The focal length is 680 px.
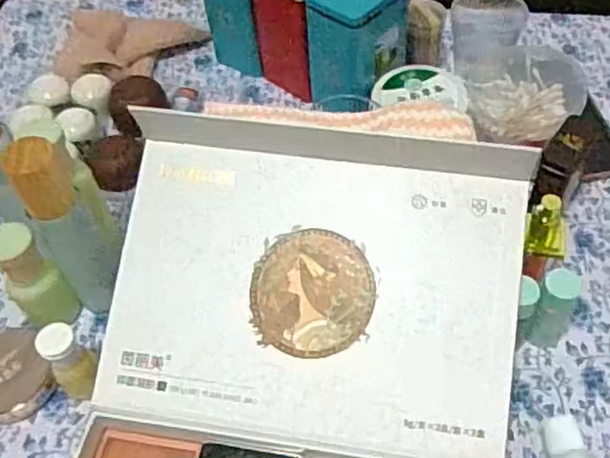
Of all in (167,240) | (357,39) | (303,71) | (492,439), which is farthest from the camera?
(303,71)

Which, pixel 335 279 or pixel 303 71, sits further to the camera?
pixel 303 71

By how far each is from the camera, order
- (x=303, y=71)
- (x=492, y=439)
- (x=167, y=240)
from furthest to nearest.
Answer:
(x=303, y=71) → (x=167, y=240) → (x=492, y=439)

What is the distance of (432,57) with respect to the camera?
714mm

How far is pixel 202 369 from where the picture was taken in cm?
47.7

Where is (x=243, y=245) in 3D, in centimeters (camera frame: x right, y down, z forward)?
(-4.4, 1.2, 49.0)

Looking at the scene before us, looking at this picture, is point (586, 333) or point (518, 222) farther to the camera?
point (586, 333)

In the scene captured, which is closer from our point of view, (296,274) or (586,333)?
(296,274)

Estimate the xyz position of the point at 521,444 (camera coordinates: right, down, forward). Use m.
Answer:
(0.158, 0.158, 0.489)

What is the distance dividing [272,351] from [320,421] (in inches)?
2.24

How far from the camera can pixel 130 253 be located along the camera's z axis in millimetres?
501

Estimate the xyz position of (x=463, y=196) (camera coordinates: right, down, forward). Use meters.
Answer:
(0.113, -0.023, 0.477)

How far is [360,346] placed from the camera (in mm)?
466

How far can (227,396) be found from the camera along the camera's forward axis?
47.2cm

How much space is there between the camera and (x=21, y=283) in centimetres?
52.6

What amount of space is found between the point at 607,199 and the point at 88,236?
0.459 m

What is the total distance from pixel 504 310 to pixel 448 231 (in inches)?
2.62

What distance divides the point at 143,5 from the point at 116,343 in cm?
50.9

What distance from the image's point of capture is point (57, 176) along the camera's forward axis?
46.4cm

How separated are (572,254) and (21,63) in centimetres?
63.2

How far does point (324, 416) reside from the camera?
459mm

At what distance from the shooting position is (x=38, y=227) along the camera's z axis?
50.1 cm

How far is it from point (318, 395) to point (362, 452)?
0.047 m
